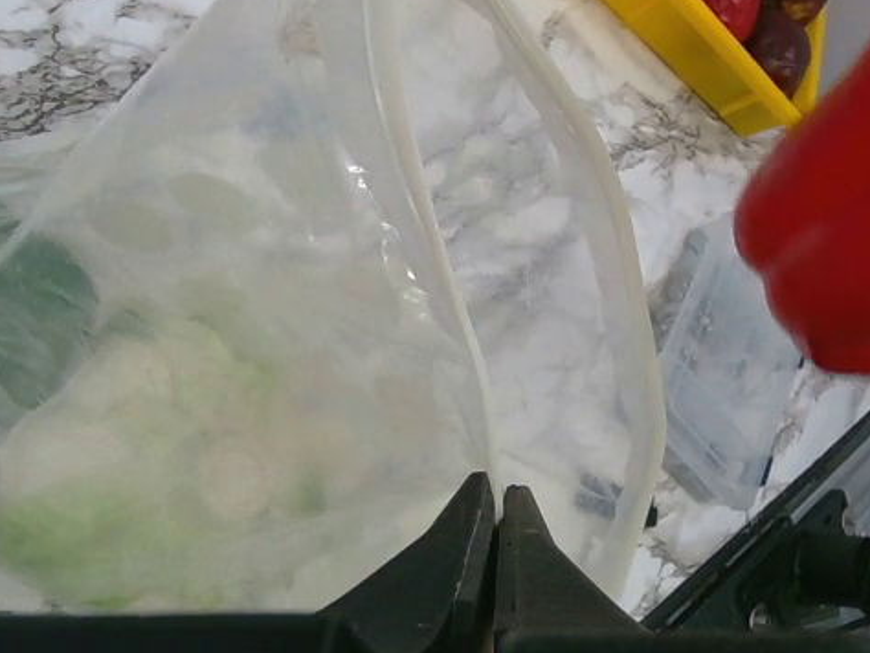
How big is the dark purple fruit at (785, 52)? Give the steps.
True span ≈ 5.8 cm
Endpoints: (756, 23), (804, 71)
Span in the image = sqrt((804 - 756)^2 + (71 - 23)^2) = 68 px
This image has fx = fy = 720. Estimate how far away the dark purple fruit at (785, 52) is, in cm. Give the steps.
Depth = focal length * true span / span in the image = 720 * 5.8 / 68 = 61.4 cm
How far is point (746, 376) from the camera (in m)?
0.572
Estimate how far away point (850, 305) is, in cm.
13.2
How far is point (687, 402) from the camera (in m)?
0.538
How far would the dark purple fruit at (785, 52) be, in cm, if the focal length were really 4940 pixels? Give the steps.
Depth = focal length * true span / span in the image = 4940 * 5.8 / 68 = 421.4 cm
